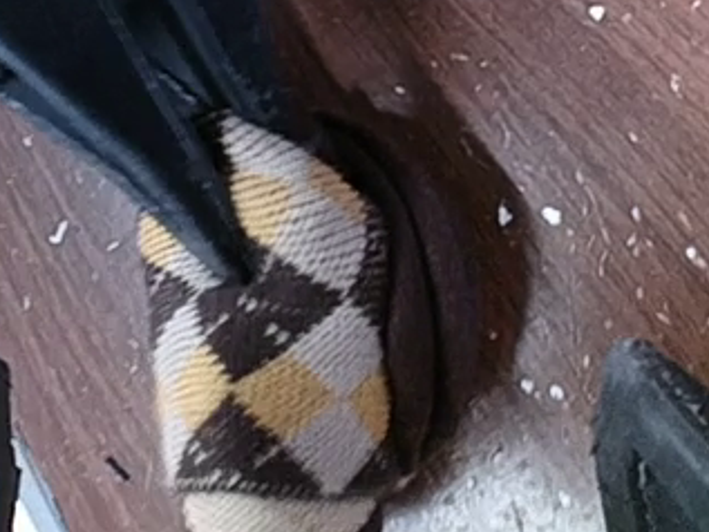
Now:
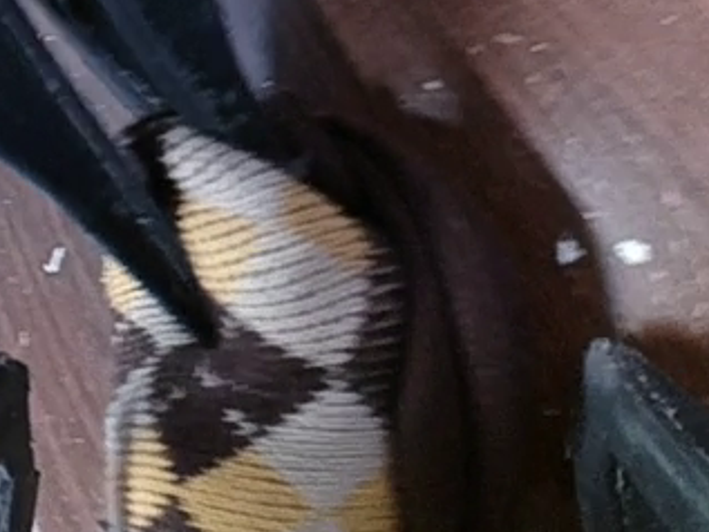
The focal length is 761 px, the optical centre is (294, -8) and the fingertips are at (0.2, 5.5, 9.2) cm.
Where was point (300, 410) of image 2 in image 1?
[323, 321]
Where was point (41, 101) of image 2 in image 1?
[142, 97]
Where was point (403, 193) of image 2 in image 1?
[386, 168]
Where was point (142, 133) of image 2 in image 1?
[203, 120]
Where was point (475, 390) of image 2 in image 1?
[442, 309]
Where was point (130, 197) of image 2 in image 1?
[198, 168]
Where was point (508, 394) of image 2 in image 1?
[465, 314]
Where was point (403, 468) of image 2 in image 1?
[392, 365]
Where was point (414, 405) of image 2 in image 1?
[399, 319]
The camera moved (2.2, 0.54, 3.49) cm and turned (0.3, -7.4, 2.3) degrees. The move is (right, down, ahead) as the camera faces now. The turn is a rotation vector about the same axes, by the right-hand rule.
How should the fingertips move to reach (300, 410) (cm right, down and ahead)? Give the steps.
Same point in image 1: (323, 321)
Lens distortion: large, but it has little effect on this depth
With the camera's turn undone = (323, 321) rotated by (-0.3, 7.4, -2.3) degrees = (436, 327)
Disparity in x = 436 − 300 = 136 px
Pixels from centre = 436 − 294 = 142 px
Depth = (focal length × move right − pixels from centre × move ahead) ÷ disparity = (761 × 2.2 − 142 × 3.49) ÷ 136 = (1674.2 − 495.58) ÷ 136 = 1178.62 ÷ 136 = 8.7 cm
Right of the camera ≈ 0.1 cm
Down from the camera ≈ 5.4 cm
From the fingertips = (right, down, depth) − fingertips = (0.1, 5.4, 8.7) − (0.2, 5.5, 9.2) = (-0.1, -0.1, -0.5) cm
Would closing now pinch that exact spot? yes
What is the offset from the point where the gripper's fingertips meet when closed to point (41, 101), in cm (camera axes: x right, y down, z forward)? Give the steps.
Same point in image 1: (142, 97)
Lens distortion: small
With the camera's turn undone = (142, 97) rotated by (-0.3, 7.4, -2.3) degrees = (246, 103)
Disparity in x = 246 − 41 = 205 px
Pixels from centre = 246 − 294 = -48 px
Depth = (focal length × move right − pixels from centre × move ahead) ÷ disparity = (761 × 2.2 − (-48) × 3.49) ÷ 205 = (1674.2 − (-167.52)) ÷ 205 = 1841.72 ÷ 205 = 9.0 cm
Right of the camera ≈ -3.1 cm
Down from the camera ≈ 1.4 cm
From the fingertips = (right, down, depth) − fingertips = (-3.1, 1.4, 9.0) − (0.2, 5.5, 9.2) = (-3.3, -4.1, -0.2) cm
Would closing now pinch that exact spot? no
